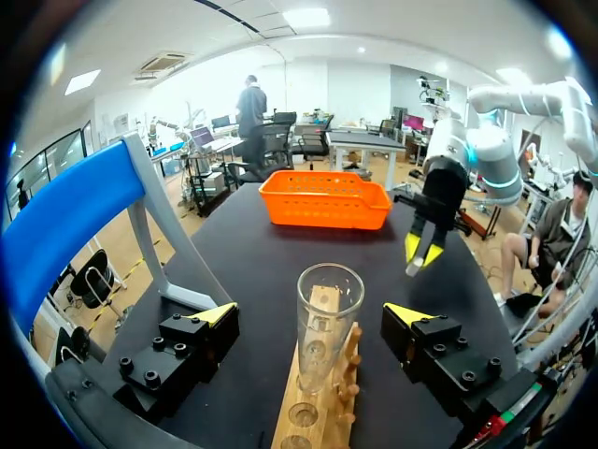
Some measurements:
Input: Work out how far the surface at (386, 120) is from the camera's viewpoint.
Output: 3.74 metres, roughly.
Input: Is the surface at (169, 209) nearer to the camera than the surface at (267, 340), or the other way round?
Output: Looks like the surface at (169, 209).
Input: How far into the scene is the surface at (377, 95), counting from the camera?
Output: 3.86 metres.
